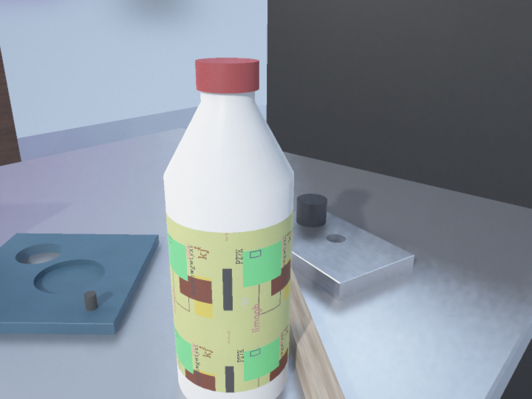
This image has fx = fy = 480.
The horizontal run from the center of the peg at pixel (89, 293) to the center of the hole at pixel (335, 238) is 21 cm.
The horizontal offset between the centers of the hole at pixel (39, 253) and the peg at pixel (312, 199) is 24 cm.
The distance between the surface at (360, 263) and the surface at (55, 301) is 23 cm.
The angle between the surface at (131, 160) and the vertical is 90 degrees.
